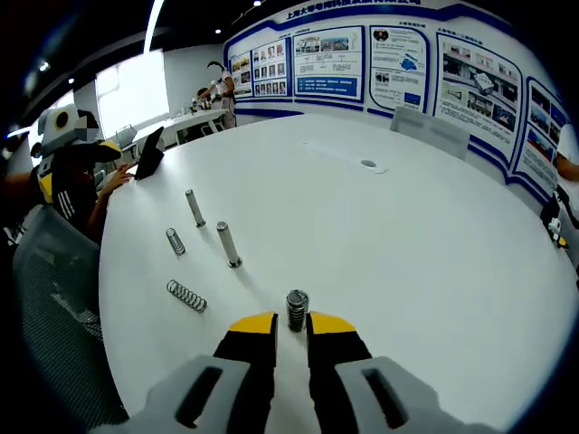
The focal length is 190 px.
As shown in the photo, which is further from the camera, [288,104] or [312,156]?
[288,104]

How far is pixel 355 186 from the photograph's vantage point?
0.339 meters

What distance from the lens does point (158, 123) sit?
2.629 meters

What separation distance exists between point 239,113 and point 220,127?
213.8cm

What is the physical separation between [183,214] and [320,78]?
2.650 meters

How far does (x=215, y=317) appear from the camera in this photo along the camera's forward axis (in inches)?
6.20

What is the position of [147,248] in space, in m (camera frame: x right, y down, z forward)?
(-0.221, 0.039, 0.225)

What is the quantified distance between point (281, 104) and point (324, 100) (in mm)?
929

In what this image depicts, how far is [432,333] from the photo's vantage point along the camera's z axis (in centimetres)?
12.9

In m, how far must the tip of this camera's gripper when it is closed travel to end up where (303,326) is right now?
0.034

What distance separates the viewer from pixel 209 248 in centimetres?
22.9

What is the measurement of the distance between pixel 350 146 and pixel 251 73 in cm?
374.6

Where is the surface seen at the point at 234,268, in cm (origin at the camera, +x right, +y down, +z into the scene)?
(-6.6, 5.2, 20.4)

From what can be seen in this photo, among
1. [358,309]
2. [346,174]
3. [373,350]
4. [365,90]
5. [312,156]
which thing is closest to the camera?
[373,350]

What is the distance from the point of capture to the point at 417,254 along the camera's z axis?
0.689 feet

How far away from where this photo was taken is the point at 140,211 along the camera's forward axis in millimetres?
303

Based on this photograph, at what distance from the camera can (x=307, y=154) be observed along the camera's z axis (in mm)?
471

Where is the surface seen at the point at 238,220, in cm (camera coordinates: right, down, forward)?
(-8.0, -0.4, 27.1)

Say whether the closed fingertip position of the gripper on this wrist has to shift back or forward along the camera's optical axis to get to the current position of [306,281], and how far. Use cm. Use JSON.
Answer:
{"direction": "forward", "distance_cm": 6.6}

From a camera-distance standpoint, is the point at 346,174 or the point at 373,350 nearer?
the point at 373,350

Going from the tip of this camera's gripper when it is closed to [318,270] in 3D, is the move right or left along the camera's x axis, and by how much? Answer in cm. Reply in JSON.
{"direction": "right", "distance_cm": 2.4}

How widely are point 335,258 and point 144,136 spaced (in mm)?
2302

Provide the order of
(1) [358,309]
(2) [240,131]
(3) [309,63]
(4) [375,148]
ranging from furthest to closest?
(3) [309,63] → (2) [240,131] → (4) [375,148] → (1) [358,309]

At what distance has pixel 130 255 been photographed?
0.213 m

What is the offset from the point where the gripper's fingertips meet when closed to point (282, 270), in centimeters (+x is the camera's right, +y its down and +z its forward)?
(-1.5, -1.0, 7.7)

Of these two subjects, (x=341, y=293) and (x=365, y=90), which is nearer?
(x=341, y=293)

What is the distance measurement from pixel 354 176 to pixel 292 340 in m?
0.329
